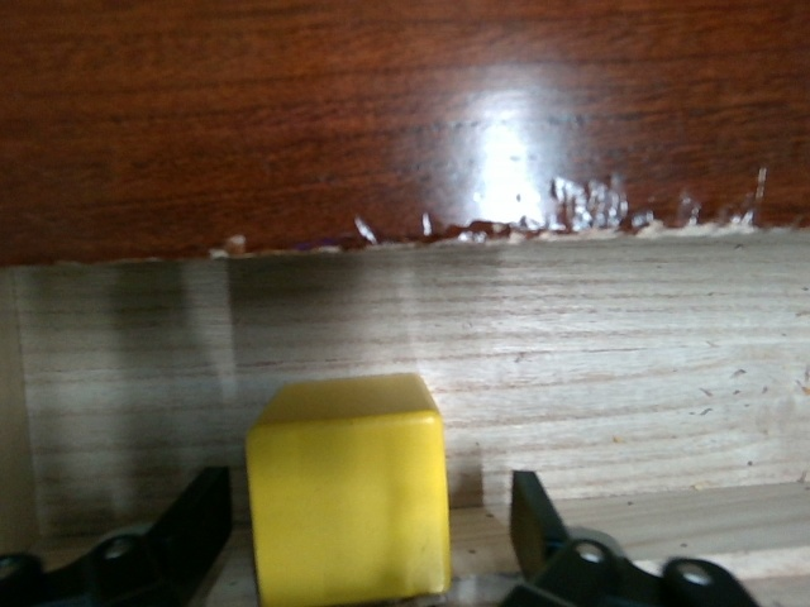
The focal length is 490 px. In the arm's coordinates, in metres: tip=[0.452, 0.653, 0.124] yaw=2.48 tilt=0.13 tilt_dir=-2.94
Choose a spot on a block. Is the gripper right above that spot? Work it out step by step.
Block: pixel (347, 477)
Spot straight below the gripper: (375, 483)
Error right in the image ≈ -0.008 m
Error up in the image ≈ 0.019 m
Image right, in the arm's axes = (cos(yaw), sin(yaw)) = (cos(2.48), sin(2.48)) = (-0.789, 0.614)
Image up, in the arm's axes = (-sin(yaw), cos(yaw)) = (-0.614, -0.789)
Move = error right × image right + error up × image up = -0.008 × (-0.789, 0.614) + 0.019 × (-0.614, -0.789) = (-0.005, -0.020) m
New position = tip + move = (0.452, 0.653) + (-0.005, -0.020) = (0.447, 0.633) m
Distance to move = √((-0.005)² + (-0.020)²) = 0.021 m
Lined up (within 0.02 m)? 0.021 ≥ 0.02, so no
